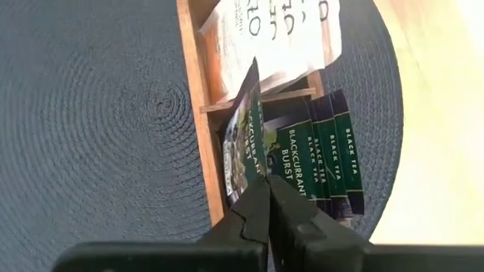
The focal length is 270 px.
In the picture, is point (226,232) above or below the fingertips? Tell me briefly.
In the picture, point (226,232) is below the fingertips.
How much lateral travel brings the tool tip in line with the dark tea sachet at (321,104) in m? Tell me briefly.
Best guess: 0.030 m to the right.
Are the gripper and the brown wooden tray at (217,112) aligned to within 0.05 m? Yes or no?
Yes
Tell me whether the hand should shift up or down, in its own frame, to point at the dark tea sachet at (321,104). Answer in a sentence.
Move the gripper up.
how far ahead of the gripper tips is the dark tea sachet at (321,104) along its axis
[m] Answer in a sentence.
I'd say 0.046 m.
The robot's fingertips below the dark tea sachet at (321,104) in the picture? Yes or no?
Yes.
